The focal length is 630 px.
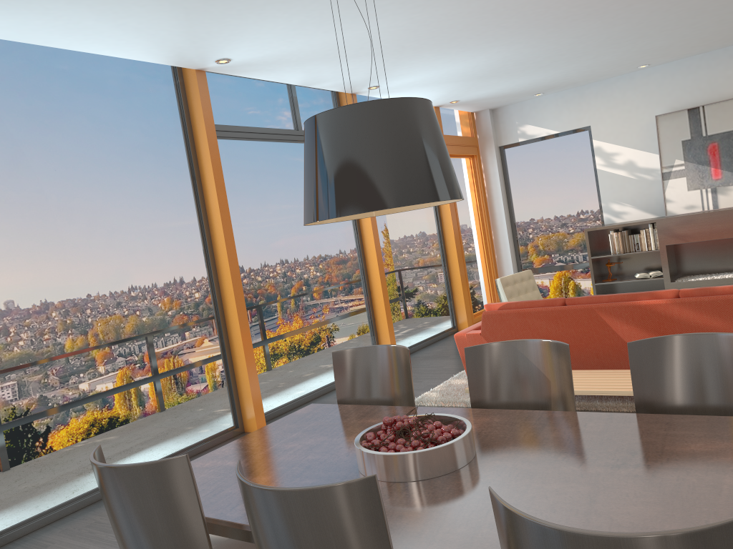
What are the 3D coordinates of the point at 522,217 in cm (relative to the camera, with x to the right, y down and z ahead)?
(241, -79, 979)

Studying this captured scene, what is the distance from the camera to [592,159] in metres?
9.09

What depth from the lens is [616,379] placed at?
4.12 meters

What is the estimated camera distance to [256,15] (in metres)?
4.35

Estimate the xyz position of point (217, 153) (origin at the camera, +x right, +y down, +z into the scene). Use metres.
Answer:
(-1.28, -0.99, 5.45)

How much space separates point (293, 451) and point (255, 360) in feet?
10.9

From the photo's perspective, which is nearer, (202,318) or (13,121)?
(13,121)

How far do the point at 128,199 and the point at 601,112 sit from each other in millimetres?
6669

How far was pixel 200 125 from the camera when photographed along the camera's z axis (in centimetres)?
539

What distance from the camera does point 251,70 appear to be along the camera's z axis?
563 cm

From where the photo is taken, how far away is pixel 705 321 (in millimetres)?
4089

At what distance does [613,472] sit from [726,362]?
2.54 ft

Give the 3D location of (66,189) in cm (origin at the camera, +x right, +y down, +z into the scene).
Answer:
(-213, -57, 452)

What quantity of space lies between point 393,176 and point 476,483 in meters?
0.99

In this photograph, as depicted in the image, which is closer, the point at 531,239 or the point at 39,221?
the point at 39,221

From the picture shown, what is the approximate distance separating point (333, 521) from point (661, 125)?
825 centimetres

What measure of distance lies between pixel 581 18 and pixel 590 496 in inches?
197

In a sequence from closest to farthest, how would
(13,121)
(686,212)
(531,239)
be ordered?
(13,121) < (686,212) < (531,239)

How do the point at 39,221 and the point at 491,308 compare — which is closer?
the point at 39,221

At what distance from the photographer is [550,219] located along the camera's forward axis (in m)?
9.55

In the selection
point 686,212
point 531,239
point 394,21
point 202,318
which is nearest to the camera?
point 394,21

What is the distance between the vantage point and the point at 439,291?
8711mm

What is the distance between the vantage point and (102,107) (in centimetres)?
481
